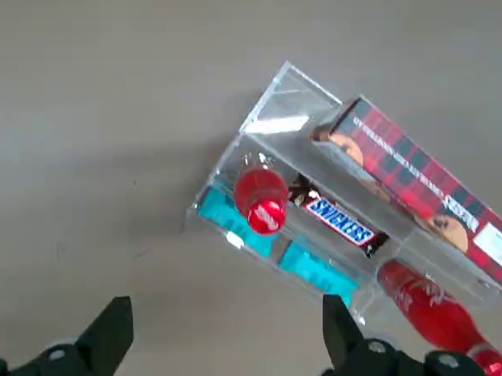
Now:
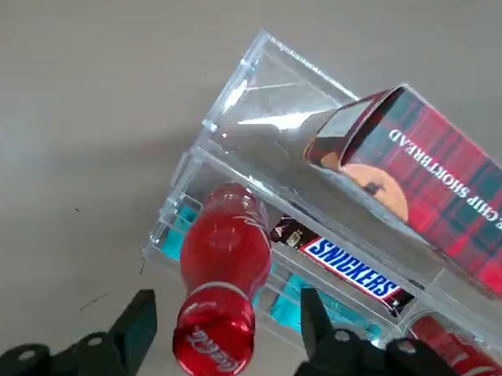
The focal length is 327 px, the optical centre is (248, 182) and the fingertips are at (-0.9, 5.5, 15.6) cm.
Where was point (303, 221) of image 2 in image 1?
[307, 181]
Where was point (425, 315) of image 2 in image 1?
[391, 260]
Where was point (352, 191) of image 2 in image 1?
[336, 154]
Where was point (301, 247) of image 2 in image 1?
[304, 205]
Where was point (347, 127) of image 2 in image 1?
[333, 116]
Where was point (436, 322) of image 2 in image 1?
[399, 264]
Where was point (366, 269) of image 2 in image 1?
[349, 222]
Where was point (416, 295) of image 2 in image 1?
[384, 241]
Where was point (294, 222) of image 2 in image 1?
[301, 186]
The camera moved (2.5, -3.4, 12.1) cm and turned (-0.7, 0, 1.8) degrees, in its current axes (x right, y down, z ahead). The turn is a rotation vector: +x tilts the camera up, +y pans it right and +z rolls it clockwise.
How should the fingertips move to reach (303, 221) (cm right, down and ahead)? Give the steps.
Same point in image 1: (307, 181)
Lens distortion: small
With the camera's turn undone = (307, 181) rotated by (0.7, 0, -1.8) degrees = (307, 175)
Shift in y = 175 - 221 = -46 px
Pixels from centre = 175 - 182 = -7 px
Depth = (focal length × move down - pixels from centre × move ahead) / shift = (327 × (-3.4) - (-7) × 12.1) / (-46) = (-1111.8 - (-84.7)) / (-46) = -1027.1 / (-46) = 22.3 cm
Right of the camera = (x - centre x) × depth / focal length = (303 - 248) × 22.3 / 327 = 3.8 cm
Down from the camera = (y - centre y) × depth / focal length = (221 - 182) × 22.3 / 327 = 2.7 cm
From the fingertips = (right, down, depth) - fingertips = (3.8, 2.7, 22.3) - (-0.9, 5.5, 15.6) = (4.7, -2.8, 6.7) cm
Between the fingers? no
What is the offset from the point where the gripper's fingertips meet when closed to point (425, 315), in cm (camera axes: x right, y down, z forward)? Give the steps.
Same point in image 1: (391, 260)
Lens distortion: small
With the camera's turn undone = (391, 260) rotated by (0.7, 0, -1.8) degrees = (393, 251)
Shift in y = 251 - 315 = -64 px
Pixels from centre = 251 - 182 = 69 px
Depth = (focal length × move down - pixels from centre × move ahead) / shift = (327 × (-3.4) - 69 × 12.1) / (-64) = (-1111.8 - 834.9) / (-64) = -1946.7 / (-64) = 30.4 cm
Right of the camera ≈ 16.7 cm
Down from the camera ≈ 12.5 cm
From the fingertips = (right, down, depth) - fingertips = (16.7, 12.5, 30.4) - (-0.9, 5.5, 15.6) = (17.6, 7.0, 14.8) cm
Between the fingers? no
